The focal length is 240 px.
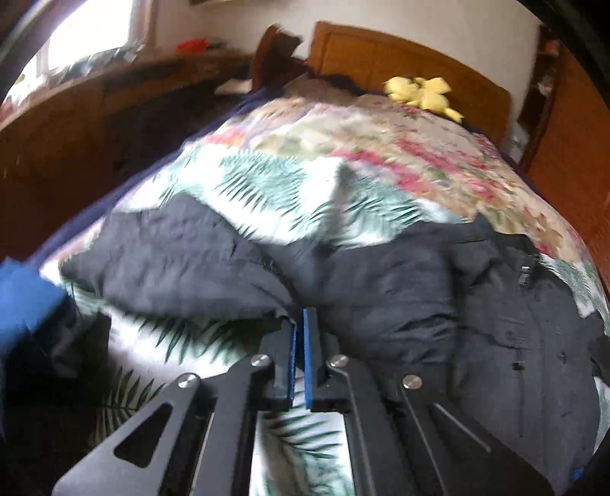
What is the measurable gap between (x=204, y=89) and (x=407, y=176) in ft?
3.901

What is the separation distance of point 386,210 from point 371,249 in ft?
0.400

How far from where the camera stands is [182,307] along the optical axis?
5.10 inches

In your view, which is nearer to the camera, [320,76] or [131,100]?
[131,100]

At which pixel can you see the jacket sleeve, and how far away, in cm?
(191, 260), 15.0 cm

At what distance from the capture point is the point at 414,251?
19.6 cm

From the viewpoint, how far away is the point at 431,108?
1003mm

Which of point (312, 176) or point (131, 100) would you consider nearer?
point (312, 176)

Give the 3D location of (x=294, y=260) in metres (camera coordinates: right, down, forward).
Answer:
(-0.006, 0.006, 0.189)

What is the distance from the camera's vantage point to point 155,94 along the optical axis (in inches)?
27.19

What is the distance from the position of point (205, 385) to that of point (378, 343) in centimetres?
11.7

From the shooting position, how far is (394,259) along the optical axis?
191mm

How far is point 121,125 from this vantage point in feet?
1.973

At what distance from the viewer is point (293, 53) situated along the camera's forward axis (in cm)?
89.7

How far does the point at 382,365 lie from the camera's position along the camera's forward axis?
135mm

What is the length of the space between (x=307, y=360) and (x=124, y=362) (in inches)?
5.28

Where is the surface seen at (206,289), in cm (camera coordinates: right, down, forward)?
(-5.9, 2.2, 13.4)

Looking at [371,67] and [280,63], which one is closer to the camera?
[280,63]
